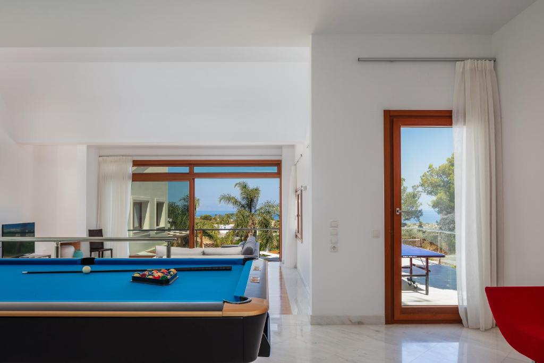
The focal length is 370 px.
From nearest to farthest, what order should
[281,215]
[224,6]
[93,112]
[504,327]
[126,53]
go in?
[504,327], [224,6], [126,53], [93,112], [281,215]

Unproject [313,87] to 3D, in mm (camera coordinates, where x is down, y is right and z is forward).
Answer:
(-956, 424, 3805)

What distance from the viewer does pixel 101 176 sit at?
9.03 m

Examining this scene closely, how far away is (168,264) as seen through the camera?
289 centimetres

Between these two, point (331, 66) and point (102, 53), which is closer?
point (331, 66)

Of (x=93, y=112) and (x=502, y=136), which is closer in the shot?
(x=502, y=136)

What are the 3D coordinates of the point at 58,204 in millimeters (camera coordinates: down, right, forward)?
(477, -4355, 7641)

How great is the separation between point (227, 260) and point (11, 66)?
5.11 meters

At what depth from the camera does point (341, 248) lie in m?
3.76

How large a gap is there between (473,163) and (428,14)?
148cm

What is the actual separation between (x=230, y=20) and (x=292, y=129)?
10.2 ft

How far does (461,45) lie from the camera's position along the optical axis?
3.82m

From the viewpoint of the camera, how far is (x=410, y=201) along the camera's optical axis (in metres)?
3.83

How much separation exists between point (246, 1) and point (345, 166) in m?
1.78

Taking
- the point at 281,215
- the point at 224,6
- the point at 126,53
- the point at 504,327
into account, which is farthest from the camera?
the point at 281,215

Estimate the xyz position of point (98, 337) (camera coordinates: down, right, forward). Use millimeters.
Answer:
(701, -781, 1686)

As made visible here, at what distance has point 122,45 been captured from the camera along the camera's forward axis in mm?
4059

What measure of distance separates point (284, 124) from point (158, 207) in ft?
14.4

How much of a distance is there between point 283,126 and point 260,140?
0.47 m

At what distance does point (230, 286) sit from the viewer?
221cm

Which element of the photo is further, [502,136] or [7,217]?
[7,217]

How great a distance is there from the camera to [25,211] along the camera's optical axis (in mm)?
7094

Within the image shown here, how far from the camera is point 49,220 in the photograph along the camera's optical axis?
750cm
